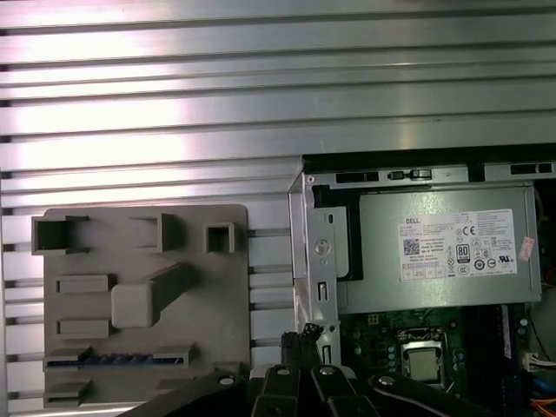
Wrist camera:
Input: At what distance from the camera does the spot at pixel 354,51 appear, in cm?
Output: 38.5
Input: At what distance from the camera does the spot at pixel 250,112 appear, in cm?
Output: 38.0
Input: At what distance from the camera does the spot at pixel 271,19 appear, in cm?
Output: 38.2
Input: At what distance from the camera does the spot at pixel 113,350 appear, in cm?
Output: 36.4
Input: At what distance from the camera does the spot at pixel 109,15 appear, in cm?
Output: 38.0
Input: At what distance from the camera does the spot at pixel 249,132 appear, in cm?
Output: 38.0
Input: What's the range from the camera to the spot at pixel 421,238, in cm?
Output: 22.3
